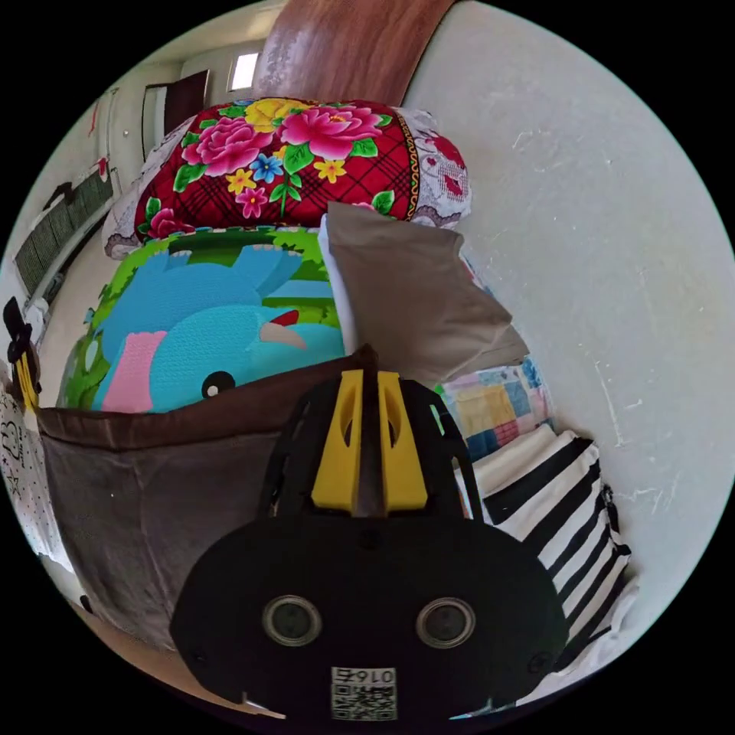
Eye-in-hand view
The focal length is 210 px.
So how far away from us is point (263,316) in this picture? No need to be exact.
28 cm
hey which is further back, point (214,231) or point (511,468)
point (214,231)
What margin of depth does point (427,237) have over point (394,334)? No need to be exact.
15 cm
Depth to point (556,328), please. No need to be exact.
33 cm
What's the 3D distance point (427,237) to point (214,231)? No need to be exact.
46 cm
